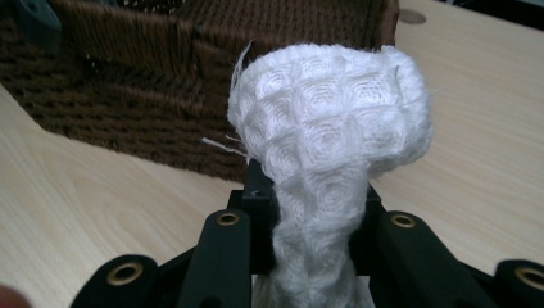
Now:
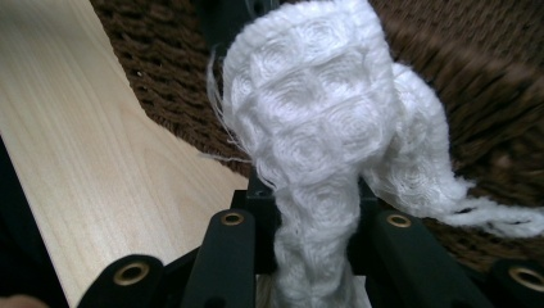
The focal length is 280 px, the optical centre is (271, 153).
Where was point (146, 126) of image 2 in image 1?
[43, 136]
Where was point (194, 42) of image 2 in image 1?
[38, 52]
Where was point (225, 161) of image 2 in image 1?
[108, 144]
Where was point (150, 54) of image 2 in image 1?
[19, 71]
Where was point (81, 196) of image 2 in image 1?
out of view
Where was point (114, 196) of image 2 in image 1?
[19, 190]
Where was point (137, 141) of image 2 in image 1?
[37, 149]
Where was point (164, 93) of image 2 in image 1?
[44, 101]
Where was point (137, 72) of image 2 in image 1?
[18, 90]
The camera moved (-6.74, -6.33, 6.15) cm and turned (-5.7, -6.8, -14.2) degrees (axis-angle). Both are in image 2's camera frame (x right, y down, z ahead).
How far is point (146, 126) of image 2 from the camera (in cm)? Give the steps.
In image 1: (43, 136)
Lens distortion: small
Corrected for the turn = (43, 136) rotated by (5.7, 6.8, 14.2) degrees = (103, 62)
Shift in y = 62 - 126 = -64 px
Pixels from centre = 62 - 153 = -91 px
Depth = (focal length * move down - pixels from centre * move ahead) / shift = (280 * (-6.33) - (-91) * 6.15) / (-64) = (-1772.4 - (-559.65)) / (-64) = -1212.75 / (-64) = 18.9 cm
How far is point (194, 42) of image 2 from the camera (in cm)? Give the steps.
In image 1: (38, 52)
Lens distortion: small
Corrected for the turn = (38, 52) rotated by (5.7, 6.8, 14.2) degrees = (112, -20)
Shift in x = 112 - 194 = -82 px
Pixels from centre = 112 - 271 = -159 px
Depth = (focal length * move right - pixels from centre * move ahead) / shift = (280 * (-6.74) - (-159) * 6.15) / (-82) = (-1887.2 - (-977.85)) / (-82) = -909.35 / (-82) = 11.1 cm
